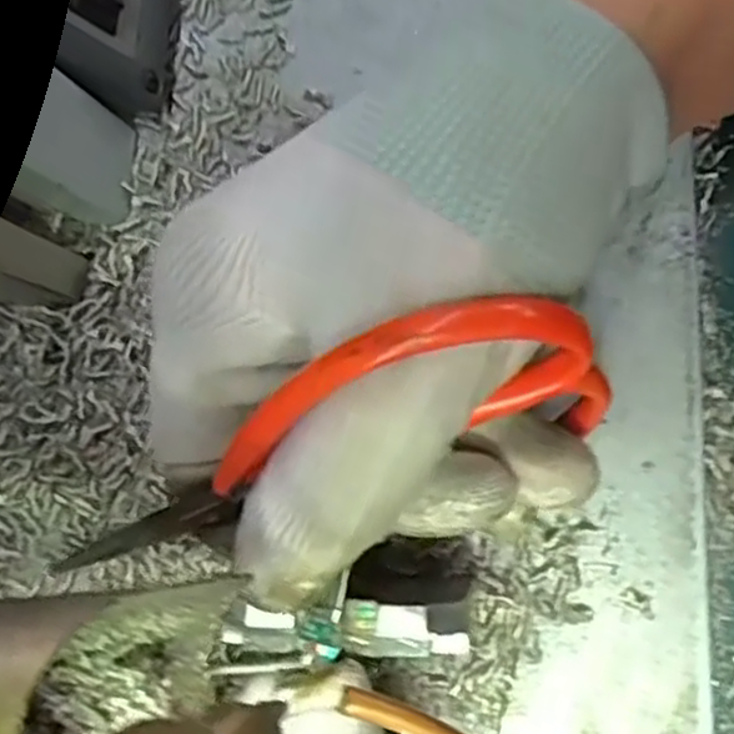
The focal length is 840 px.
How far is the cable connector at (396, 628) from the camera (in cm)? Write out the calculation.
Edges: (339, 628), (468, 629)
Physical size ≈ 2.5 cm
Size in pixels = √((468 − 339)² + (629 − 628)²) = 129 px
Distance = focal length × physical size / size in pixels = 840 × 2.5 / 129 = 16.3 cm
